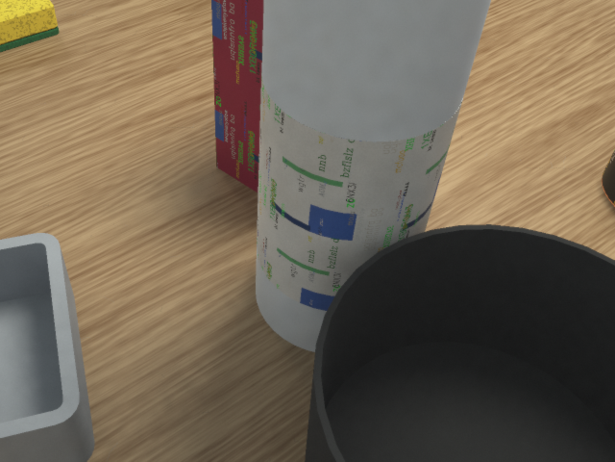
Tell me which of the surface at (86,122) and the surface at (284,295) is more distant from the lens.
The surface at (86,122) sits farther back.
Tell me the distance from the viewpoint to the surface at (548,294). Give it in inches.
About 14.3 inches.
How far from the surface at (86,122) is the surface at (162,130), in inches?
2.2 inches or so.
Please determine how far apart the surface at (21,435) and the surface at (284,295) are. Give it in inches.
About 5.6 inches, straight-line.
